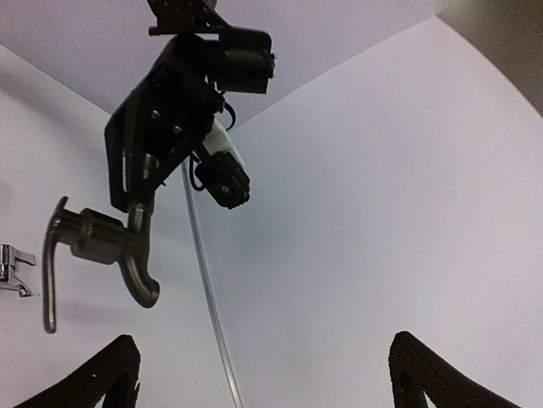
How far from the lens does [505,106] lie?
51.2cm

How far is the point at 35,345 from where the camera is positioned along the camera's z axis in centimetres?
26.9

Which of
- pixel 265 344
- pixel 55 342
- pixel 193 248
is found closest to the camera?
pixel 55 342

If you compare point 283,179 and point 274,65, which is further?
point 283,179

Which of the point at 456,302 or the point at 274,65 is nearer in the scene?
the point at 274,65

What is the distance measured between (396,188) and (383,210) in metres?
0.058

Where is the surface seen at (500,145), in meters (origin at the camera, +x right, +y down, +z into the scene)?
(0.503, -0.127, 0.500)

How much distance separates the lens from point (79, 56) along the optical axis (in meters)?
0.512

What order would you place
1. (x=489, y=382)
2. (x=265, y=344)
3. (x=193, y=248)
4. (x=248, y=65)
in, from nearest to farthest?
(x=248, y=65)
(x=489, y=382)
(x=265, y=344)
(x=193, y=248)

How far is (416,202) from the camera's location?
56.7 cm

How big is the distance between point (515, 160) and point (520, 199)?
0.285 ft

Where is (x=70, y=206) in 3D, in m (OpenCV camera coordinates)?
(-0.356, 0.005, 0.438)

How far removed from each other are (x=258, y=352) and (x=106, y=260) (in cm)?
54.4

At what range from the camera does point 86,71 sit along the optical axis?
0.549 metres

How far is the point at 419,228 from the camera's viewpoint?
1.798 feet

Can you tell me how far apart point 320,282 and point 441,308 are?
0.261m

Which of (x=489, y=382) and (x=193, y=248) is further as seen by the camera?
(x=193, y=248)

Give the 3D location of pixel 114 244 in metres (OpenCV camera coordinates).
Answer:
(-0.091, 0.024, 0.154)

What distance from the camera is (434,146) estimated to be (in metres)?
0.583

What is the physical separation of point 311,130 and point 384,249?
0.367 metres

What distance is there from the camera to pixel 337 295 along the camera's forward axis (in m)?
0.581

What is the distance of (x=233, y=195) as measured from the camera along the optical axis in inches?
10.86

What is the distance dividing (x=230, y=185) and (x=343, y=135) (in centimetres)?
51.0
